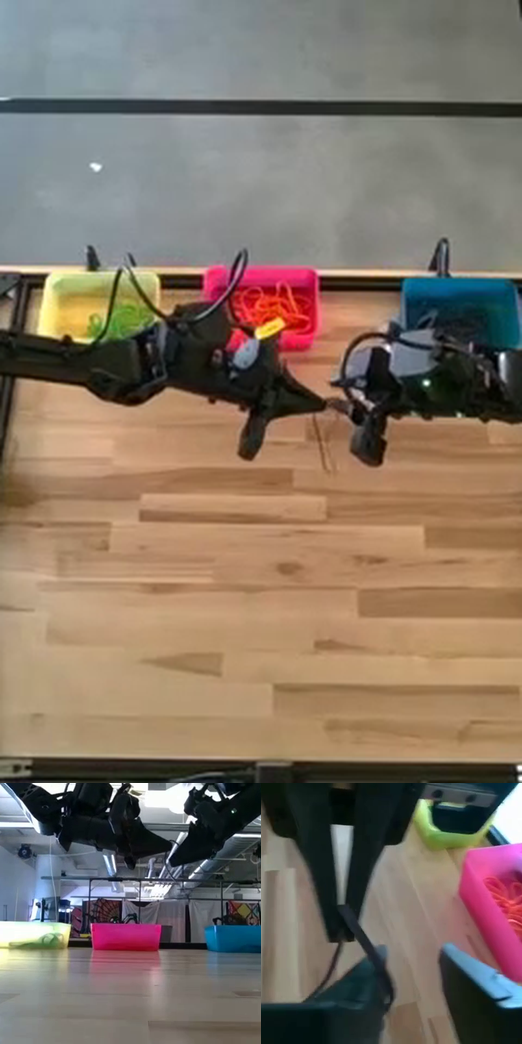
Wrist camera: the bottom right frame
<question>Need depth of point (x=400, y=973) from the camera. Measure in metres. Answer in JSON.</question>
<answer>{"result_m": 0.290}</answer>
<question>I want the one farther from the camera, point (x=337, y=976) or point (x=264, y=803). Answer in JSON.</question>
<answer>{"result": "point (x=337, y=976)"}</answer>
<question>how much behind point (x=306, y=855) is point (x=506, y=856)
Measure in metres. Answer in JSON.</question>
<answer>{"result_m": 0.271}</answer>
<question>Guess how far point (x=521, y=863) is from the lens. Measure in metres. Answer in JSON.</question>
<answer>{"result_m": 0.374}</answer>
